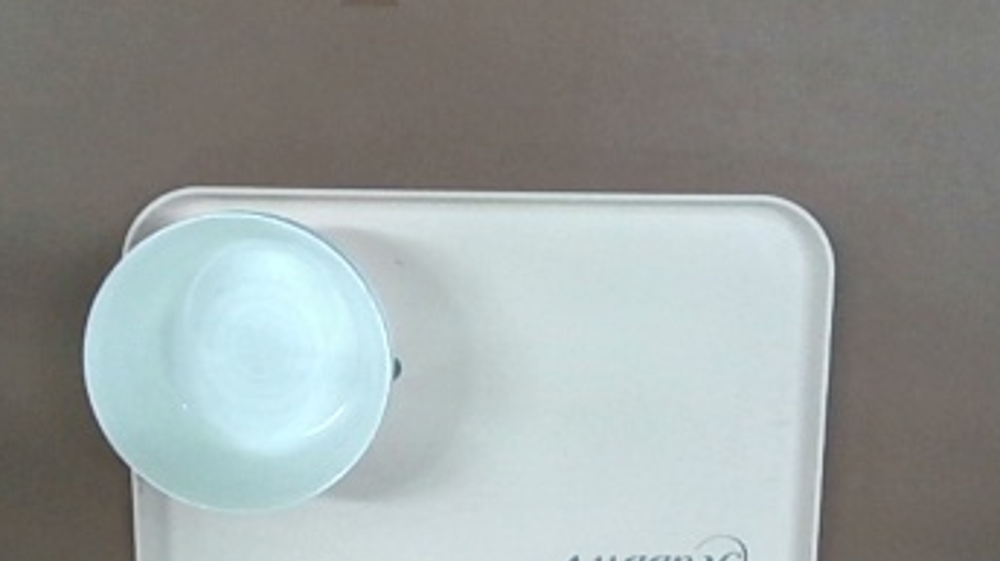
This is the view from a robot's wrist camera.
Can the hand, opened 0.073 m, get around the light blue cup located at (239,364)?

No.

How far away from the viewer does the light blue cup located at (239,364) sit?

0.48 m.

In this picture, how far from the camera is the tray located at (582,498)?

0.51 m.

